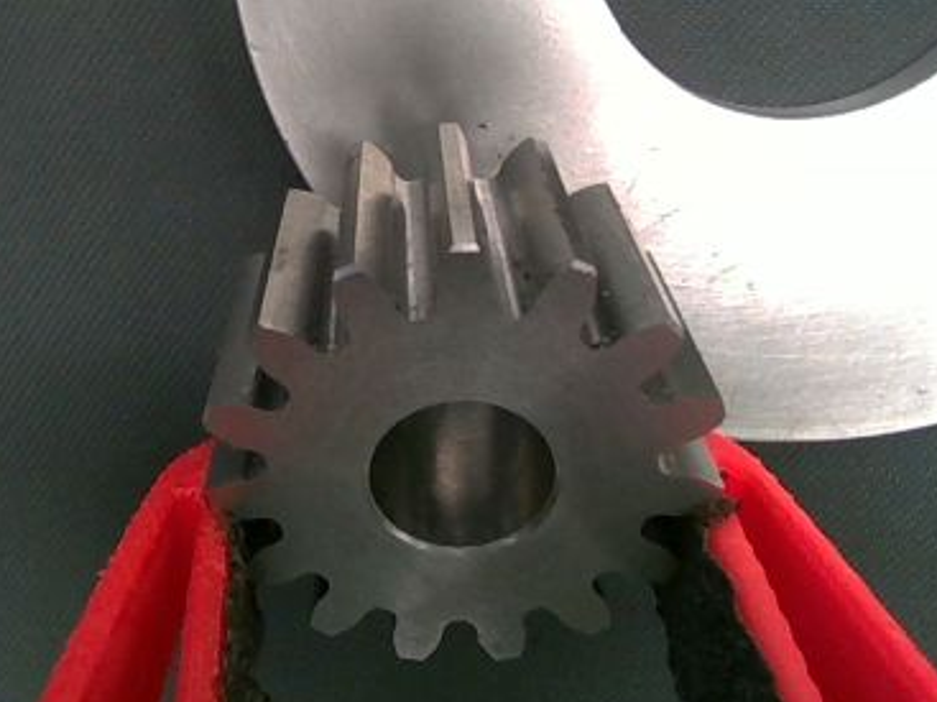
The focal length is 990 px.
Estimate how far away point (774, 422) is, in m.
0.13
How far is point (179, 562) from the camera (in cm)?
7.9
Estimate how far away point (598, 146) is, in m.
0.12
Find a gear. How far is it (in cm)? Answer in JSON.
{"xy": [419, 379], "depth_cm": 7.5}
